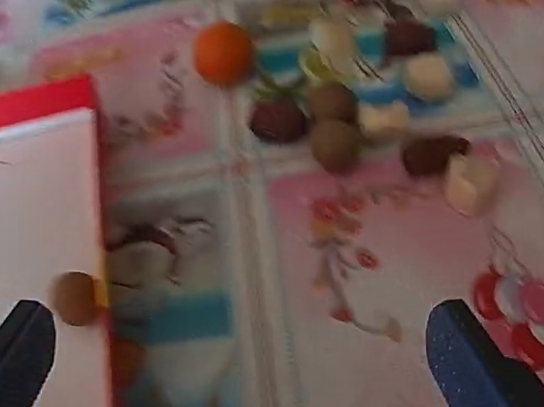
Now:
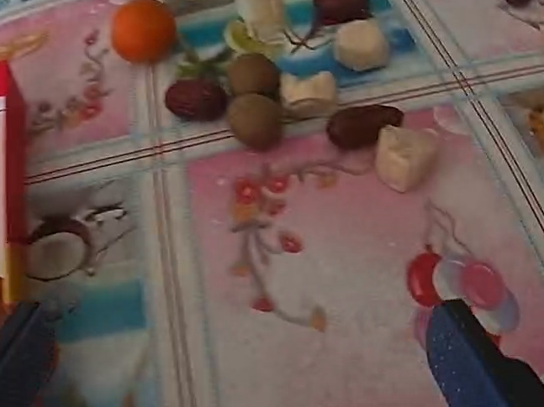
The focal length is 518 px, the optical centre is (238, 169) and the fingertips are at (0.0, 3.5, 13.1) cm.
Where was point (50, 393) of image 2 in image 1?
[132, 393]
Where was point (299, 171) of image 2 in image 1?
[375, 194]
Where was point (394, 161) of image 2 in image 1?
[464, 187]
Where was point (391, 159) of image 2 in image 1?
[461, 185]
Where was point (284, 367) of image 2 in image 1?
[361, 373]
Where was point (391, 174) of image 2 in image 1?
[460, 199]
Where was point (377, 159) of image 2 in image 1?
[447, 185]
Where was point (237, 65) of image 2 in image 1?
[317, 92]
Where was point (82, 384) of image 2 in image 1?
[167, 386]
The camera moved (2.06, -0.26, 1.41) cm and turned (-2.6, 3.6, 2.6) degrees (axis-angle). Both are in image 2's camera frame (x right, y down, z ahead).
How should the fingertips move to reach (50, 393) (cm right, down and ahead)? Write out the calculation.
Match in image 1: (132, 393)
Lens distortion: too large to triangulate
Estimated depth ≈ 16.2 cm
Right of the camera ≈ -6.6 cm
Down from the camera ≈ 7.9 cm
From the fingertips = (right, down, depth) - fingertips = (-6.6, 7.9, 16.2) - (0.0, 3.5, 13.1) = (-6.6, 4.4, 3.1) cm
Between the fingers? no
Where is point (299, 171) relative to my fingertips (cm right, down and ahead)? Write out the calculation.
Match in image 1: (375, 194)
Lens distortion: too large to triangulate
Estimated depth ≈ 20.6 cm
Right of the camera = (x - centre x) * depth / focal length = (299 - 238) * 20.6 / 518 = 2.4 cm
Down from the camera = (y - centre y) * depth / focal length = (171 - 169) * 20.6 / 518 = 0.1 cm
From the fingertips = (right, down, depth) - fingertips = (2.4, 0.1, 20.6) - (0.0, 3.5, 13.1) = (2.4, -3.4, 7.5) cm
Between the fingers? no
